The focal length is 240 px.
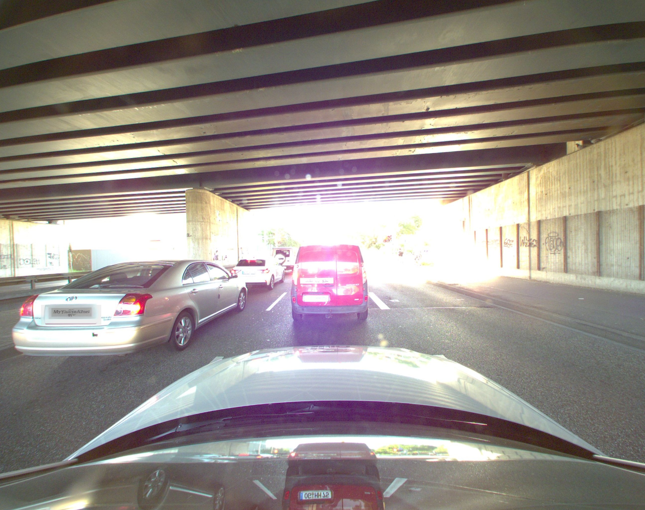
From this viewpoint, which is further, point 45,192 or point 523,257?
point 45,192

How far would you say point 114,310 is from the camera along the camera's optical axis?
3077 mm

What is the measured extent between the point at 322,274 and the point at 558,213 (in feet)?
31.6

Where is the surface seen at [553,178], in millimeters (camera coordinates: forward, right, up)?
(9076, 8528, 2766)

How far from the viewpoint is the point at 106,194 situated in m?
14.0

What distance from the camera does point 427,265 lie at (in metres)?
20.5

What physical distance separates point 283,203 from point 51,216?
20.8 metres

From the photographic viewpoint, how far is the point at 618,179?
7006 mm

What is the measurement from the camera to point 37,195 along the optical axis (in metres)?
14.9

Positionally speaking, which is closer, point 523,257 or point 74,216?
point 523,257

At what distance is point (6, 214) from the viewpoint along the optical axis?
19.3m

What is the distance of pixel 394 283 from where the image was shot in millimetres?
11595

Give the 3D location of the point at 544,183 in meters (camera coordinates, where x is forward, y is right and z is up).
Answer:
(9.48, 8.54, 2.71)

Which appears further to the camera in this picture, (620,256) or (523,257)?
(523,257)

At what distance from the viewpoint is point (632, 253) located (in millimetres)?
6753

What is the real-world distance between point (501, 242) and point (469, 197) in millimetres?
3901

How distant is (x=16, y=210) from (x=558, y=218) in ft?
107

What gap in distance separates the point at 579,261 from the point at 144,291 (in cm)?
1211

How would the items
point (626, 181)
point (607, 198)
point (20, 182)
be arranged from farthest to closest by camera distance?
point (20, 182)
point (607, 198)
point (626, 181)

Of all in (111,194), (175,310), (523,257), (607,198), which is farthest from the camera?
(111,194)

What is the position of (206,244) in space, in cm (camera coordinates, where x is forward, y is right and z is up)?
(1261, -631, 45)

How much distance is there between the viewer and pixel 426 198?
710 inches

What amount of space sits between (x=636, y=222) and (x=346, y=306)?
850 cm
